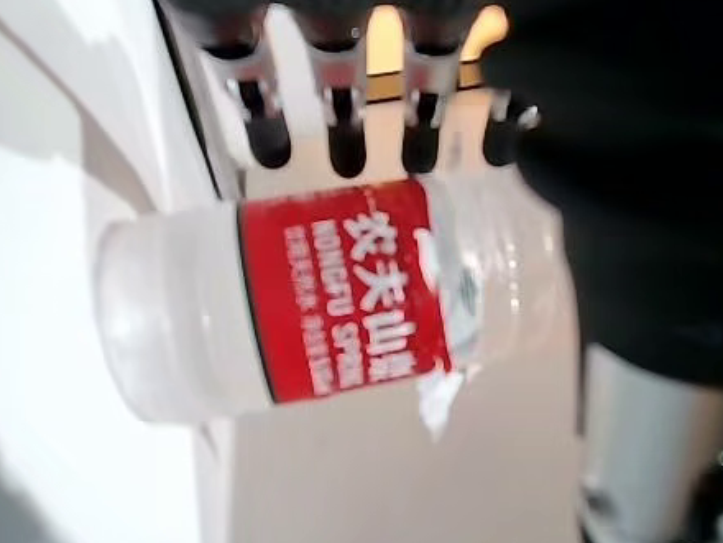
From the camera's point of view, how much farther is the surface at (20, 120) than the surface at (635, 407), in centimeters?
4.2
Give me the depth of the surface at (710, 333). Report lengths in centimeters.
6.2
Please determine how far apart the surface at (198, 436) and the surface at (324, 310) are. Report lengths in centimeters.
11.8
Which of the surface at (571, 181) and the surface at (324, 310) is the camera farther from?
surface at (324, 310)
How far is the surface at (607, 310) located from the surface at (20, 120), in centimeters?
11.8
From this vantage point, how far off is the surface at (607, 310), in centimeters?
6.8
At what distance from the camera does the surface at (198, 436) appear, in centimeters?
21.1
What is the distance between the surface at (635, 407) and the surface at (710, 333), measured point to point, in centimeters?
1.7
